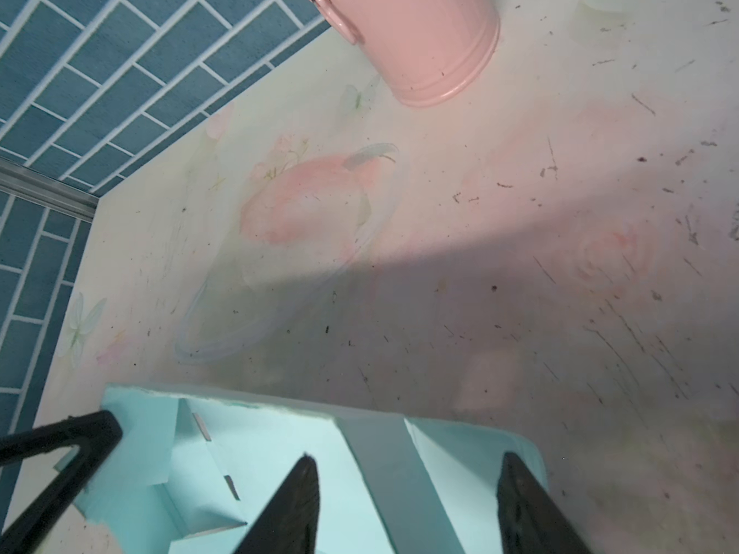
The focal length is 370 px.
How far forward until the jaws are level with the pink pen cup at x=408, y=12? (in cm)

Looks like 19.6 cm.

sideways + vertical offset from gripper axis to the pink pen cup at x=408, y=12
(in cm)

It's 0.7 cm right and 11.1 cm up in the gripper's frame.

